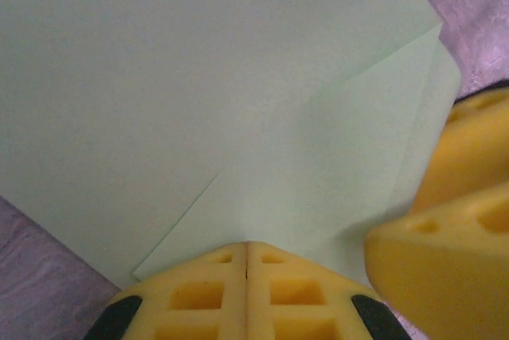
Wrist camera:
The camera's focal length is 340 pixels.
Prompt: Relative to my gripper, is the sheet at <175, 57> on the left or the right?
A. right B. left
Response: B. left

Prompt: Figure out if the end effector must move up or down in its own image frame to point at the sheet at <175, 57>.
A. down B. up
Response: B. up

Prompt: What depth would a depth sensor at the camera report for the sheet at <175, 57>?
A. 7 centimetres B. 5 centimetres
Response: A. 7 centimetres

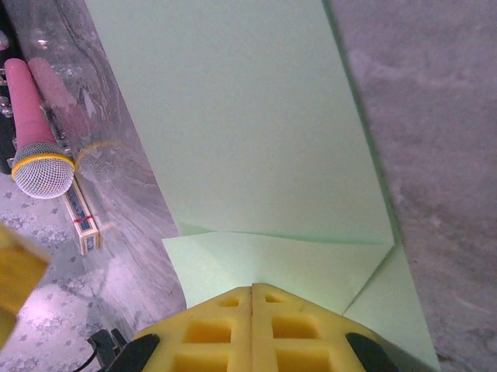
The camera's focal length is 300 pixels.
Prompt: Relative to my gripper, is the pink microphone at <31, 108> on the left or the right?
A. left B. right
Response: A. left

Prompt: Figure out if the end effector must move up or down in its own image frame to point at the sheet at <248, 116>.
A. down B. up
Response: B. up

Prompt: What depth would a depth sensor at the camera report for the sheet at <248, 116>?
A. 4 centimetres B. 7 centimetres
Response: B. 7 centimetres

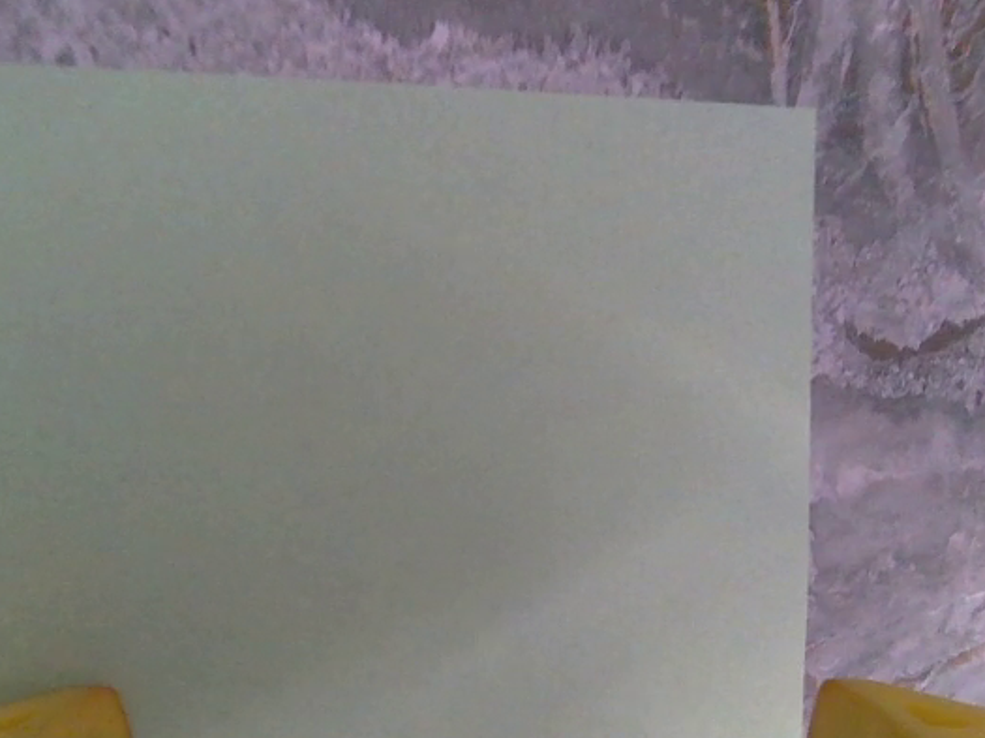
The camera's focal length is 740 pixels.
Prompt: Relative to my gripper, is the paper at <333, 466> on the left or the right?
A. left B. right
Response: A. left

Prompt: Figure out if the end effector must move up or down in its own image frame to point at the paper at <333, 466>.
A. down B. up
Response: B. up

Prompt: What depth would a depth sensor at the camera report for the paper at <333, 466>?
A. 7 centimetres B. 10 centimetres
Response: B. 10 centimetres

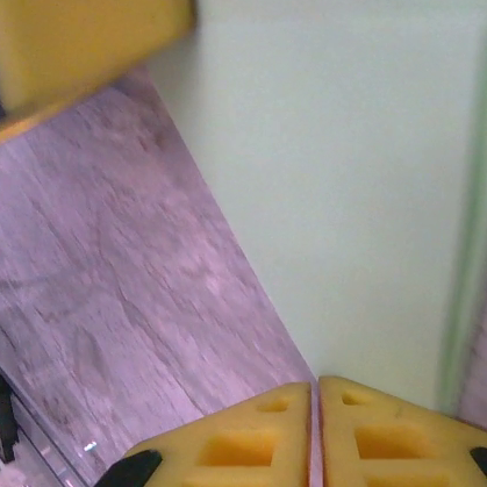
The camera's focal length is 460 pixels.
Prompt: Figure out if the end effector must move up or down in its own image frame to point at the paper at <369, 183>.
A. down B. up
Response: B. up

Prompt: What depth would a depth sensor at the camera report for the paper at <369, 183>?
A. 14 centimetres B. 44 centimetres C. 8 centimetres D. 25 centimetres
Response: C. 8 centimetres

